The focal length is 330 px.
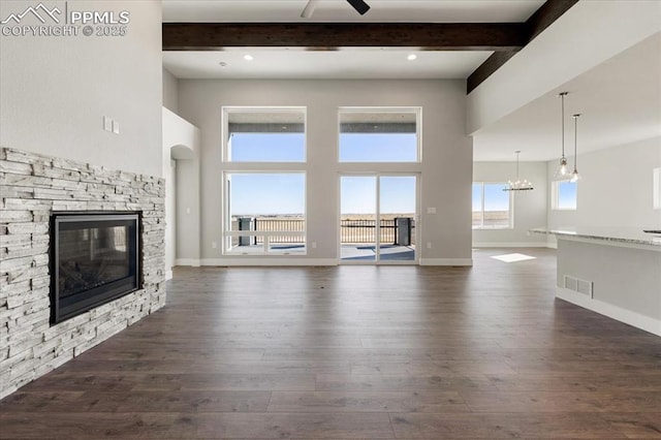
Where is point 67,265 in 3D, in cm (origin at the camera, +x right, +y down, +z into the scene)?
(-208, 36, 258)

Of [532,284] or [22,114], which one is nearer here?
[22,114]

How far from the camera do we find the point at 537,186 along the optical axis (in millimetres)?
10406

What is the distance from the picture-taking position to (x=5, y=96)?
6.65ft

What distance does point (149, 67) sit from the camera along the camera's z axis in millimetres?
3631

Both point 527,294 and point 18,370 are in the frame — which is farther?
point 527,294

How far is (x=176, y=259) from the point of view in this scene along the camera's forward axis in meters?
6.75

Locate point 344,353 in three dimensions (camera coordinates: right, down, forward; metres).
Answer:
(0.11, 1.05, 2.56)

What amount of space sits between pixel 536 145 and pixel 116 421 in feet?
30.1

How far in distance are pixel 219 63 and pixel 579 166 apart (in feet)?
32.5

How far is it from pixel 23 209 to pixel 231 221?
487cm

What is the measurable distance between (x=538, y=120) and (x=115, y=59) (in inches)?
246

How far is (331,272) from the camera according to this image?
239 inches

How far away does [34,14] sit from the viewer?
2.26 metres

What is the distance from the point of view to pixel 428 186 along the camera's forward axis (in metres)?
6.86

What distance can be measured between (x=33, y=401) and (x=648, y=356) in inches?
167

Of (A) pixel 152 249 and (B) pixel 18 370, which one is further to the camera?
(A) pixel 152 249

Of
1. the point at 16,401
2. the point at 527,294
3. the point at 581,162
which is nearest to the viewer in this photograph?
the point at 16,401

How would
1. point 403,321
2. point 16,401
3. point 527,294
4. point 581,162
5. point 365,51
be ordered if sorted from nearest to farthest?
point 16,401 → point 403,321 → point 527,294 → point 365,51 → point 581,162

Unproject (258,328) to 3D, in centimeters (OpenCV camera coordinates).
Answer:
(-68, 104, 310)

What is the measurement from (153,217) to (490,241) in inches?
380

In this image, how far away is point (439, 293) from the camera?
14.6 feet

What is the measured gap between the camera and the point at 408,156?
23.0 ft
